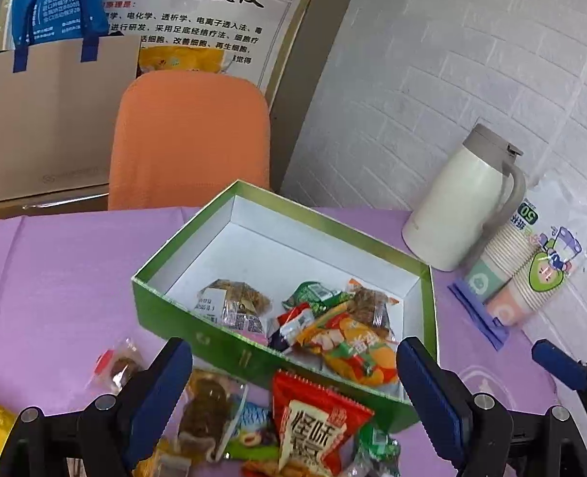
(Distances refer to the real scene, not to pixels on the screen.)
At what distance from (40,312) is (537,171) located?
2.387 ft

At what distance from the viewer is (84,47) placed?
1.415ft

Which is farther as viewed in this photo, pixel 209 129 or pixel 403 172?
pixel 403 172

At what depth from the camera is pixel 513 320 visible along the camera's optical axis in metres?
0.367

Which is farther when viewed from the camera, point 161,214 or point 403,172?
point 403,172

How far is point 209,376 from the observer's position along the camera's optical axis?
0.746ft

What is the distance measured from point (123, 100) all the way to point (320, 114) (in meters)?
0.650

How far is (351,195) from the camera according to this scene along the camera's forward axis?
0.847 metres

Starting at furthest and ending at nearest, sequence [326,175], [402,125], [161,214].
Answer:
[326,175]
[402,125]
[161,214]

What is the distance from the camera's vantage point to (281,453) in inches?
6.73

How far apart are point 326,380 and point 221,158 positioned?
1.831 feet

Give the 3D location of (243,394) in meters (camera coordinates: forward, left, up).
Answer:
(0.220, 0.042, -0.128)

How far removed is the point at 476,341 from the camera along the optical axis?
37.7 centimetres

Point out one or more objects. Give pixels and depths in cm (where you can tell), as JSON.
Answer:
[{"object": "green box", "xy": [244, 355], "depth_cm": 21.9}, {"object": "paper bag", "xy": [50, 122]}, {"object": "white thermos", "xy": [463, 209], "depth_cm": 42.5}, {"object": "orange packet", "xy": [354, 350], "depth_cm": 24.5}, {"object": "red packet", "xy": [310, 428], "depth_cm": 19.3}, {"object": "pink-edged nut packet", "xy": [237, 304], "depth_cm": 25.5}]

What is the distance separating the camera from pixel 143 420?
6.4 centimetres

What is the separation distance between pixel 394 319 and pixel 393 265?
7.2 centimetres

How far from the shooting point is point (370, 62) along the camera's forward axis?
72.8 cm

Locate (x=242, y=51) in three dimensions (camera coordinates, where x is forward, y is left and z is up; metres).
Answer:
(0.804, 0.161, 0.596)
